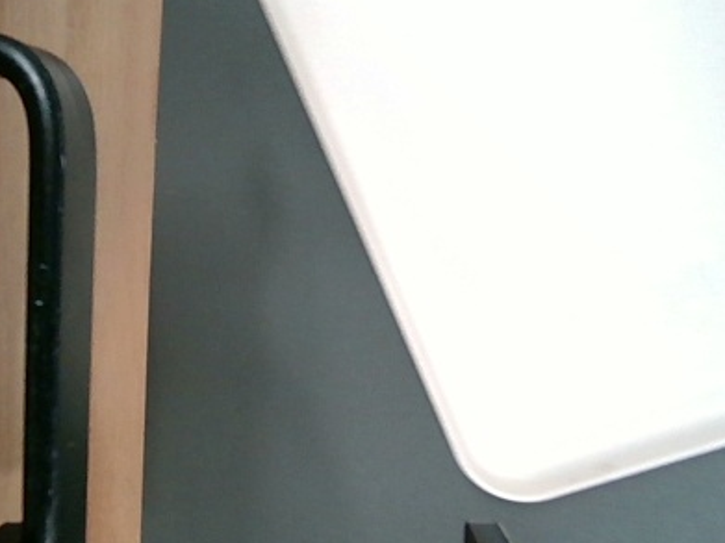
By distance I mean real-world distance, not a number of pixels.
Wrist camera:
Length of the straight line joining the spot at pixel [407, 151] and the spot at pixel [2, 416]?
Somewhere around 27.0 cm.
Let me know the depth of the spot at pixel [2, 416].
Around 15.9 cm.
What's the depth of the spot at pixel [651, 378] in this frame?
About 37.7 cm.
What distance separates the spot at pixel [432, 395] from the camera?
39.6 cm or so.
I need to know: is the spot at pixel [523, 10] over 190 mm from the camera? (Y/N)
Y
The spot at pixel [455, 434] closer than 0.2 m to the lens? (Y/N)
N
